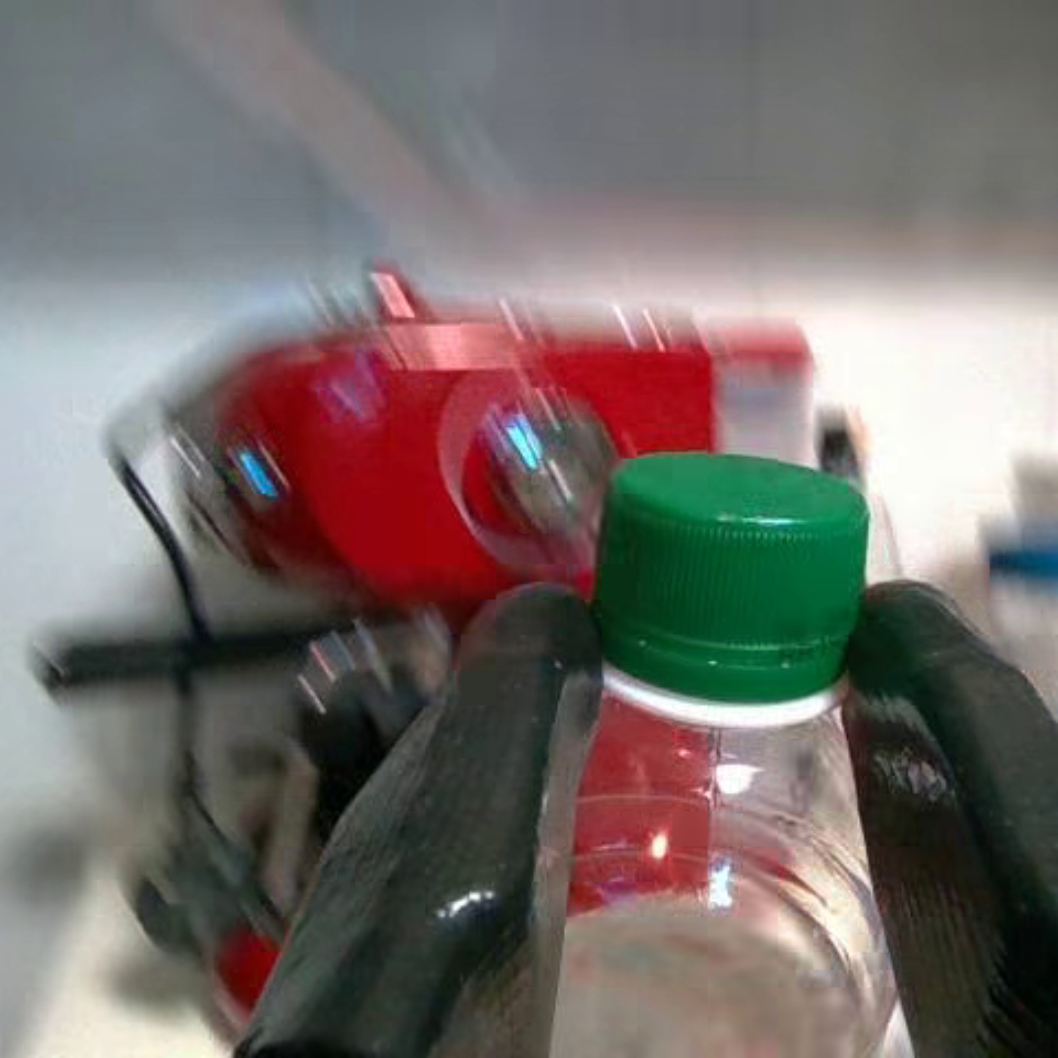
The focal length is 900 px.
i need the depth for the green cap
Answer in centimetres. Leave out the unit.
8.4
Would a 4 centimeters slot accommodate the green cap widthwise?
yes
